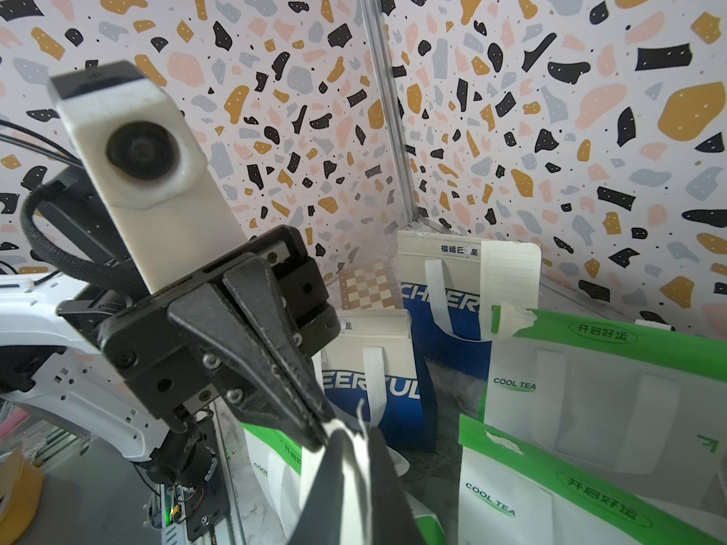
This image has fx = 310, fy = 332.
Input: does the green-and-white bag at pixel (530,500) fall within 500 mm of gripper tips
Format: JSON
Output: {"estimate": true}
